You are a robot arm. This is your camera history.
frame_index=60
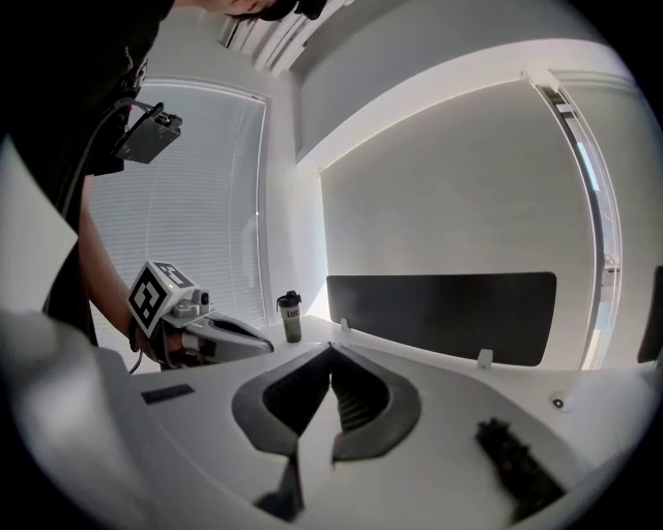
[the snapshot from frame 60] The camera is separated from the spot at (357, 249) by 80.8 cm.
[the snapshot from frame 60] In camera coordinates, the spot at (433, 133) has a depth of 47.2 cm.
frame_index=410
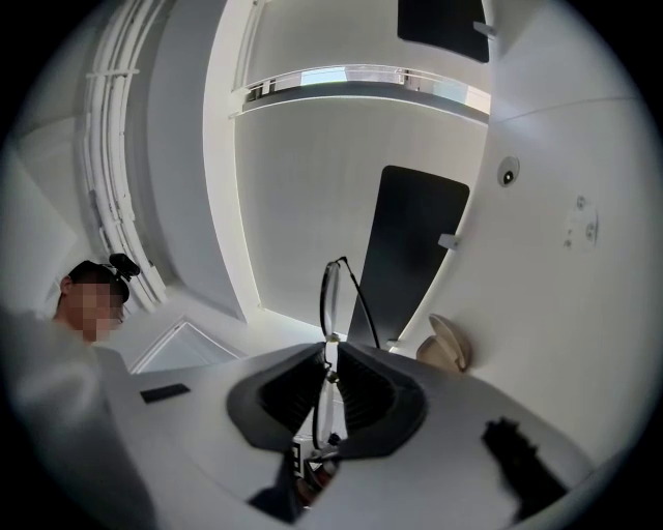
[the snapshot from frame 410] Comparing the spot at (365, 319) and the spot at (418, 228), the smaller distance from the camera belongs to the spot at (418, 228).
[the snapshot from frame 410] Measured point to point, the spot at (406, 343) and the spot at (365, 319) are 20.1 cm apart.
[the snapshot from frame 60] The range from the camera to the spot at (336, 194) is 91.1 cm.
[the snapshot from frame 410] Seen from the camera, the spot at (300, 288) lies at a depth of 91.5 cm.
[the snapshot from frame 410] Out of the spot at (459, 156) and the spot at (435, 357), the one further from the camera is the spot at (459, 156).
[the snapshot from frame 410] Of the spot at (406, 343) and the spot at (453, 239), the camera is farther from the spot at (406, 343).
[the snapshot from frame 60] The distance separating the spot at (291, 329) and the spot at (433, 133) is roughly 100.3 cm.
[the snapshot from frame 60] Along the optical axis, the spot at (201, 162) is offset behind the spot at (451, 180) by 14.6 cm.
